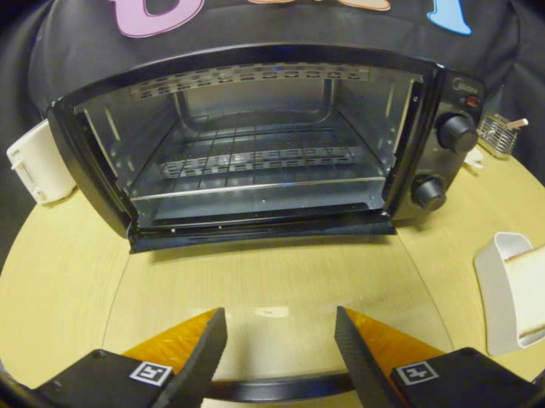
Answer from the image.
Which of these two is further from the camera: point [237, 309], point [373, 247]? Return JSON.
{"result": "point [373, 247]"}
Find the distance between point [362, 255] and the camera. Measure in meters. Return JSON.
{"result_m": 0.215}
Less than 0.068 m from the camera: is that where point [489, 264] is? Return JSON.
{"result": false}
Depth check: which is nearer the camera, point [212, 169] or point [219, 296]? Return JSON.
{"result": "point [219, 296]"}
